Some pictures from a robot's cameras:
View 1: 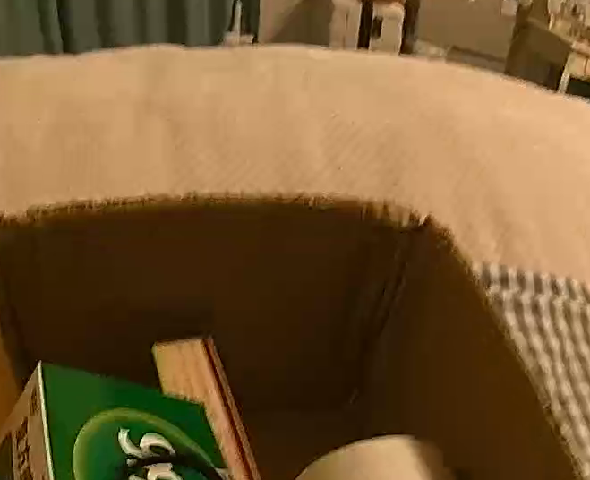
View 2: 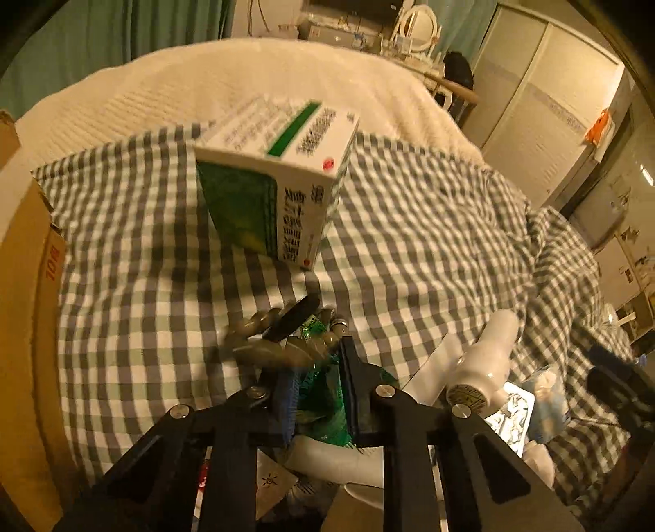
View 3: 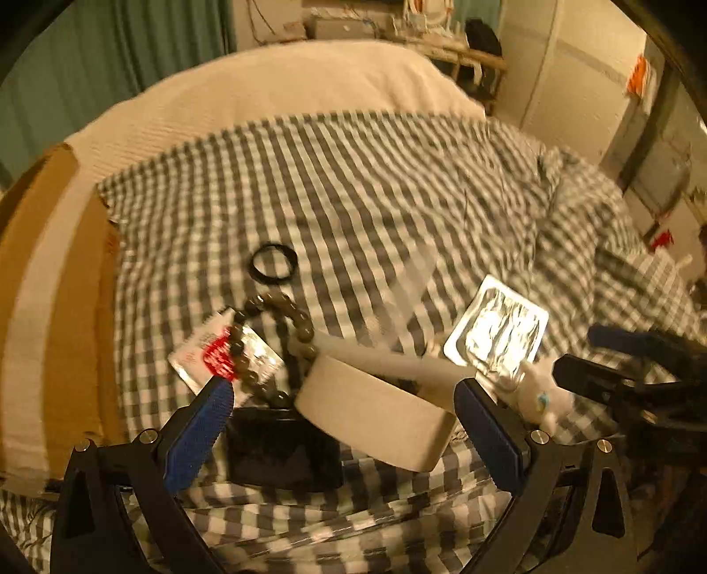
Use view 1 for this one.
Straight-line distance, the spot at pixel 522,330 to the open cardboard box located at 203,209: 29.0 centimetres.
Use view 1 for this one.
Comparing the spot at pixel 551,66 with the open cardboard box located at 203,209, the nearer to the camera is the open cardboard box located at 203,209.
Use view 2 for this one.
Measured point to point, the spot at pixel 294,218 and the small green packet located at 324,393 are 8.9 centimetres apart.
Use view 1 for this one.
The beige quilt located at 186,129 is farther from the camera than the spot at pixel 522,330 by 8.5 centimetres.
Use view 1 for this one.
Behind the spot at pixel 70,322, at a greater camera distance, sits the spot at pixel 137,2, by 184.8 centimetres.
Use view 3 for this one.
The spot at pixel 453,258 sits 21.5 centimetres from the camera.
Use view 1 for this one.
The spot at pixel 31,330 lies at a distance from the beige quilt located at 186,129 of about 29.3 centimetres.
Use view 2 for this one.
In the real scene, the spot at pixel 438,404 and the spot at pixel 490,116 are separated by 256.0 centimetres, point to point.
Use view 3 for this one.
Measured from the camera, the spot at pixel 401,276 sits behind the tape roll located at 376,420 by 11.0 centimetres.
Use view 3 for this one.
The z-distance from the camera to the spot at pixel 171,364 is 16.4 centimetres.
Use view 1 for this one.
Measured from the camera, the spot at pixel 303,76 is 59.4 centimetres away.
